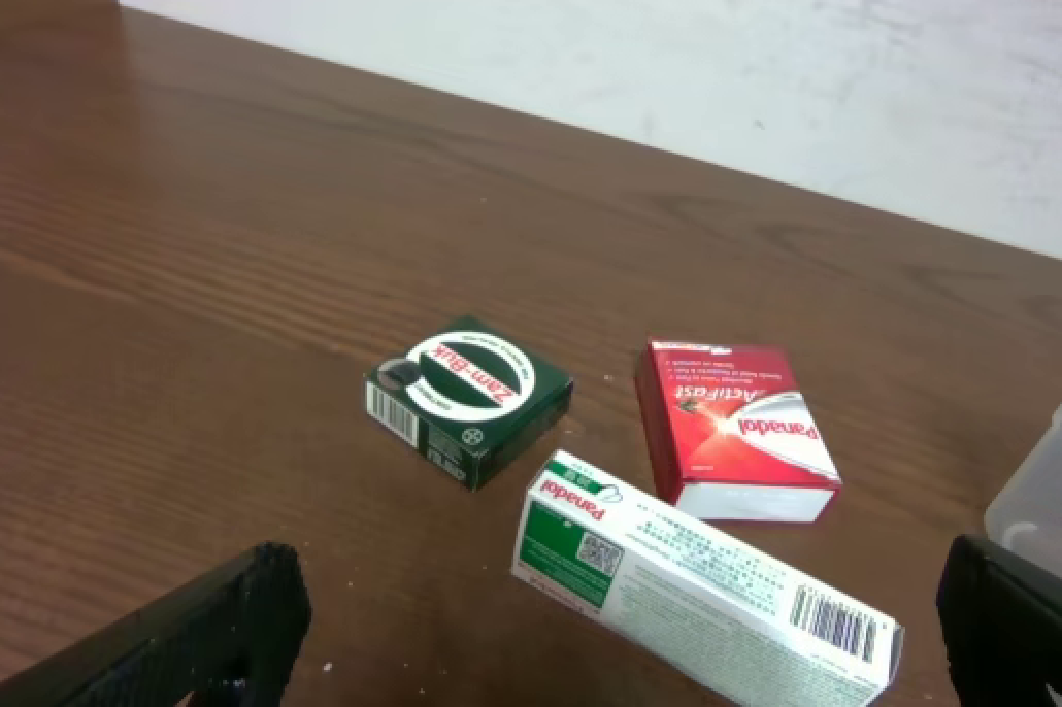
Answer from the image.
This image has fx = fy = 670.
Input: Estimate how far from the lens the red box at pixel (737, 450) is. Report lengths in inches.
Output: roughly 11 in
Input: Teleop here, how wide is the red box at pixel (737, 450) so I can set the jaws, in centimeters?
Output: roughly 8 cm
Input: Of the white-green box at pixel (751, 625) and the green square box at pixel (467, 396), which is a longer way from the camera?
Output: the green square box
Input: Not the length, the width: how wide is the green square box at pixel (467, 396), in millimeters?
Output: roughly 65 mm
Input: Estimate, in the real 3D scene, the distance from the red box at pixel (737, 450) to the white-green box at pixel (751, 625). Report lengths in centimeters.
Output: roughly 9 cm
